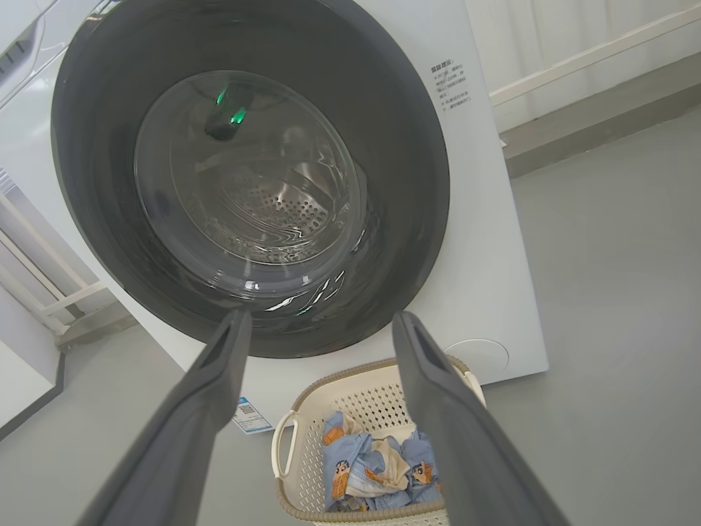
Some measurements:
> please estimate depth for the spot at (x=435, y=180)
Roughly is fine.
39 centimetres
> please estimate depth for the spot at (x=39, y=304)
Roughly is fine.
174 centimetres
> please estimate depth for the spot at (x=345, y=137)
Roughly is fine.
40 centimetres
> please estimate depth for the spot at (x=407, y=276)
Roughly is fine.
46 centimetres
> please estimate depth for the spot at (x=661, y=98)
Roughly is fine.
112 centimetres
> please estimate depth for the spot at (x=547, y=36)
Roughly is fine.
121 centimetres
